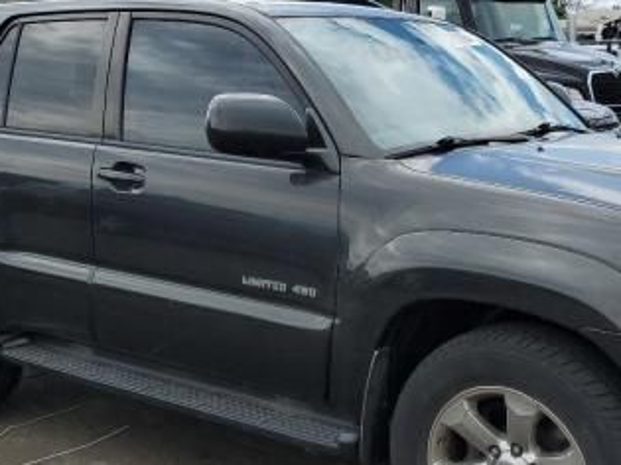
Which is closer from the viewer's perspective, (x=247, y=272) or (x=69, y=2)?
(x=247, y=272)

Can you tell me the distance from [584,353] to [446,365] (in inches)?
16.3

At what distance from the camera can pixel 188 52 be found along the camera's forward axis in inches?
152

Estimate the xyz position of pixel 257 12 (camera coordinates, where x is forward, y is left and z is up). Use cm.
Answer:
(371, 18, 77)

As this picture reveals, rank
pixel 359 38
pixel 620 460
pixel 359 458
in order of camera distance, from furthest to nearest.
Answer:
pixel 359 38
pixel 359 458
pixel 620 460

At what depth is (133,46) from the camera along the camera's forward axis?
404cm

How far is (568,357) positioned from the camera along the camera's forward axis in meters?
2.79

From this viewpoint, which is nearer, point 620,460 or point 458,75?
point 620,460

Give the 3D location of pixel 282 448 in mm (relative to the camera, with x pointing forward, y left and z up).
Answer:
(4331, 115, -905)

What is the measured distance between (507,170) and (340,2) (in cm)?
146

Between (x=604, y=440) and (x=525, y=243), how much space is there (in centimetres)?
58

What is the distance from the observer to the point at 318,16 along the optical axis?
388cm

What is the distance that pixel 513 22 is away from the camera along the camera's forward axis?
12.6 meters

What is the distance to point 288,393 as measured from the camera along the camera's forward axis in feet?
11.3

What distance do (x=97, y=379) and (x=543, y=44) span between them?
9.93m

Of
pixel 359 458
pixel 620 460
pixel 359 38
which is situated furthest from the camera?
pixel 359 38

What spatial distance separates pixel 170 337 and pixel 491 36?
30.8 ft

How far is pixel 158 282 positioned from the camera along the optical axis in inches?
149

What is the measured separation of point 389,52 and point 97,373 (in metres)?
1.65

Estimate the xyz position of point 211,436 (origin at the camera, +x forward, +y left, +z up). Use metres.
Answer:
(4.50, 0.43, -0.88)

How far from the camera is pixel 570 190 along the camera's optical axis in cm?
293

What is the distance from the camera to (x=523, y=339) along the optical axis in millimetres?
2875

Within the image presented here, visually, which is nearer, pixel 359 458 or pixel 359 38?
pixel 359 458
